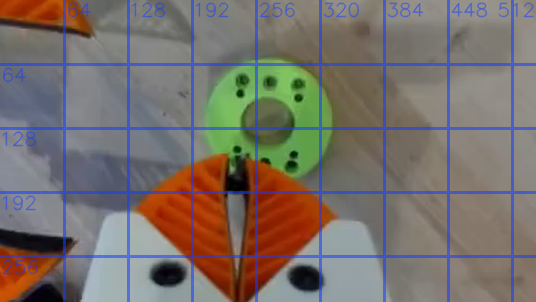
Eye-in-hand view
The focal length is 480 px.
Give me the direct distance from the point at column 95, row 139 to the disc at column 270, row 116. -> Best guess: 14.0 centimeters.
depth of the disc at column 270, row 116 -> Its depth is about 35.0 centimeters.
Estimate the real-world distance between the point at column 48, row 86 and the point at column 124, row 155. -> Close to 7.9 centimeters.
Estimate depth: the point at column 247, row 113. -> Roughly 34.7 centimeters.
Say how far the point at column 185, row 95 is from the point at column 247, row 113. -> approx 4.9 centimeters
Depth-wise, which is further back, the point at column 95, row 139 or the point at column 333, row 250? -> The point at column 95, row 139, by depth.
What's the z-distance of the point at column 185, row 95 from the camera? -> Roughly 35.2 centimeters from the viewpoint.
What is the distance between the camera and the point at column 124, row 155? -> Estimated at 36.7 centimeters.
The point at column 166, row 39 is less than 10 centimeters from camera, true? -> No
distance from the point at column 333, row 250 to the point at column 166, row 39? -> Approximately 24.1 centimeters.
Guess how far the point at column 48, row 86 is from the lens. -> Close to 35.6 centimeters.
